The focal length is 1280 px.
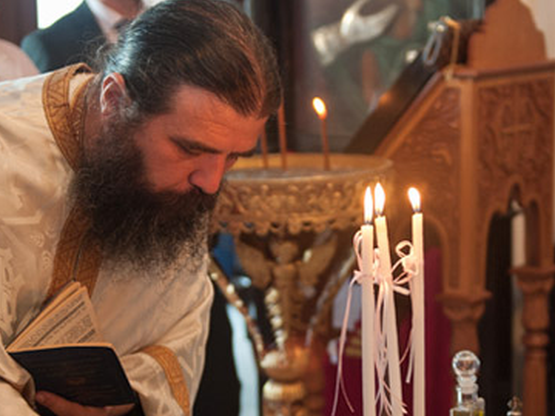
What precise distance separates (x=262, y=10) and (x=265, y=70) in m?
4.27

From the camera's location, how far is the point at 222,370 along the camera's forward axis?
4.50 metres

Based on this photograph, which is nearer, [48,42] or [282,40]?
[48,42]

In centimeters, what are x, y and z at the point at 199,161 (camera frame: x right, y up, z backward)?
(-11, 6, -178)

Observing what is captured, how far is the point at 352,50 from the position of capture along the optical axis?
588 cm

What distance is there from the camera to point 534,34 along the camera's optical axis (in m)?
4.16

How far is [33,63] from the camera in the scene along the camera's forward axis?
359 cm

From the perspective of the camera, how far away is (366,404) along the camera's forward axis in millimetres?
1252

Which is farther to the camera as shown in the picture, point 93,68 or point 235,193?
point 235,193

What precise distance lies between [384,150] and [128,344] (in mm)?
1982

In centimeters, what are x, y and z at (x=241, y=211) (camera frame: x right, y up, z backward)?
(-9, -1, -319)

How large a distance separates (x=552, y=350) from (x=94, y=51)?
280cm

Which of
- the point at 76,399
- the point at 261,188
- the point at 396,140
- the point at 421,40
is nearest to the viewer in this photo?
the point at 76,399

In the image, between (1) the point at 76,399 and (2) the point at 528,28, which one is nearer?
(1) the point at 76,399

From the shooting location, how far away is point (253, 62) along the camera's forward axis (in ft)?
5.78

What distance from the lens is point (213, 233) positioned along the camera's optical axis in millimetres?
3275

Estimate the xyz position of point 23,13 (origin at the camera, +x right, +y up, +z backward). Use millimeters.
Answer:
(-831, 641, -4366)

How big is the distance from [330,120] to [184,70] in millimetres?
4309

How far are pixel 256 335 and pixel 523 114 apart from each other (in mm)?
1183

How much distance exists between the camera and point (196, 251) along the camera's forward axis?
203 centimetres

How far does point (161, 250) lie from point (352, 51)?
406cm

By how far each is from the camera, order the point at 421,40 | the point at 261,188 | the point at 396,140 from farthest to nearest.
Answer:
the point at 421,40, the point at 396,140, the point at 261,188

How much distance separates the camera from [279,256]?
3.29 meters
